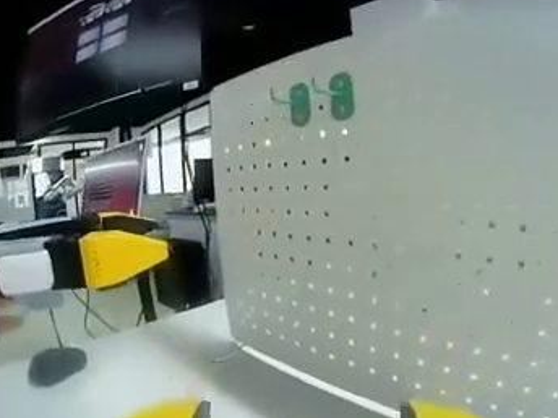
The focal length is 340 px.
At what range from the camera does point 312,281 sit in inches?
13.79

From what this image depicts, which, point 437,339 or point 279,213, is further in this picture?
point 279,213

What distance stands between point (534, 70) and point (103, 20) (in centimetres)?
81.5

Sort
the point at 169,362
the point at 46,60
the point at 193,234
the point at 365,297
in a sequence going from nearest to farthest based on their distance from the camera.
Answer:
the point at 365,297 → the point at 169,362 → the point at 46,60 → the point at 193,234

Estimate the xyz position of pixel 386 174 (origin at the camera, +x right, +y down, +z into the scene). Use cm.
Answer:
(8.9, -3.0, 27.5)

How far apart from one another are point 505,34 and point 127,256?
0.943ft

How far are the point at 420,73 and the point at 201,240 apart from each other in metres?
2.552

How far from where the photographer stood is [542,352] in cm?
18.4

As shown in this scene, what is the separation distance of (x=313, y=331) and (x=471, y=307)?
0.588 ft

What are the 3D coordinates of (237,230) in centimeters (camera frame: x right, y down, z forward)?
(-5.2, 2.7, 43.4)

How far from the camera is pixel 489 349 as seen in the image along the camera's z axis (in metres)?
0.217

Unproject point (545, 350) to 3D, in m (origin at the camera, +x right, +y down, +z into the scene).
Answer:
(0.198, 0.101, 0.182)

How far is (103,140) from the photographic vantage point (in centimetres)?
538.6

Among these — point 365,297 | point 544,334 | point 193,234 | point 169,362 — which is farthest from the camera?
point 193,234

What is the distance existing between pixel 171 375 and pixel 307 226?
0.270 m

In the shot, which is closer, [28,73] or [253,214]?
[253,214]

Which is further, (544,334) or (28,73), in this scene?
(28,73)

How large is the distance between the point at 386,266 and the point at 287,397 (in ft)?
0.628

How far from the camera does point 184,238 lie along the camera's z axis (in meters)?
2.835

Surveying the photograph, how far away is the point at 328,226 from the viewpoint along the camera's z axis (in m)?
0.326

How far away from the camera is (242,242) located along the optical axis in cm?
43.0

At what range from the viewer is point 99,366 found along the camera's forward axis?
1.349 ft

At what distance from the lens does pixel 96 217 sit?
220 millimetres
